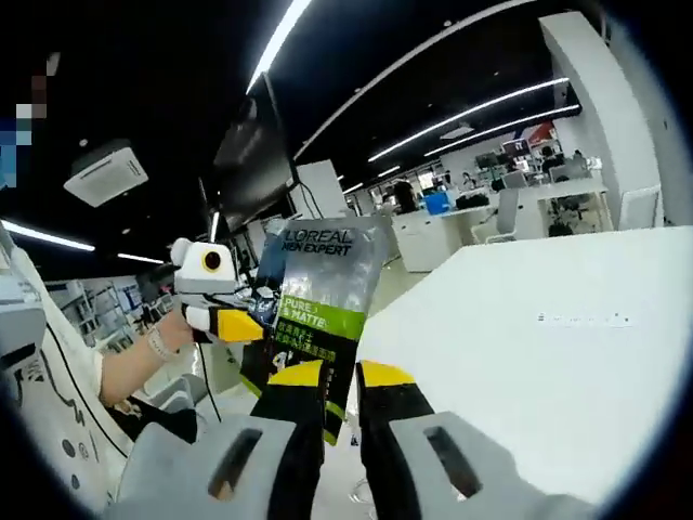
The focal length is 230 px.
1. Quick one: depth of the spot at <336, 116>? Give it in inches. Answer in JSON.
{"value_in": 114.8}
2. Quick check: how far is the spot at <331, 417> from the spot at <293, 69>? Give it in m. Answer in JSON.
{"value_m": 2.654}
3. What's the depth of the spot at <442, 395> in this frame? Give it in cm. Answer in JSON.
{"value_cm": 30.2}
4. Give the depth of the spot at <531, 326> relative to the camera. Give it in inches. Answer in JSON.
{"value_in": 13.3}
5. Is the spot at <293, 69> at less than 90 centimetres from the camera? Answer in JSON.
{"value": false}
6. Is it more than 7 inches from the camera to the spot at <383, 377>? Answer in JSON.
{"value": false}
